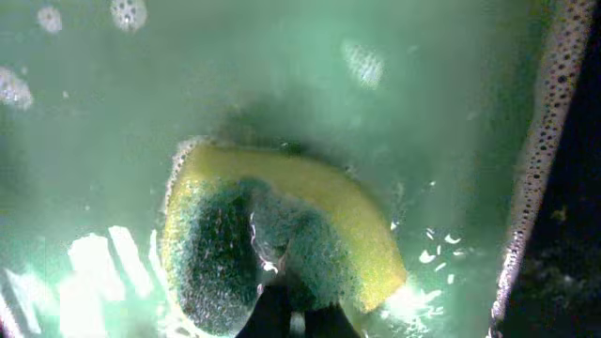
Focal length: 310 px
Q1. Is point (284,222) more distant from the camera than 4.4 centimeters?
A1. Yes.

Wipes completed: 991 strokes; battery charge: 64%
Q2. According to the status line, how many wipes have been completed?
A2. 991 strokes

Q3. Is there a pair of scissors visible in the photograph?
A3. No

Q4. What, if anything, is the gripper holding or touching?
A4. The gripper is holding a yellow and dark green sponge.

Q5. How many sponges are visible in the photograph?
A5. One

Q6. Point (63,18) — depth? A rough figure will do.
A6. It's about 8 centimeters away.

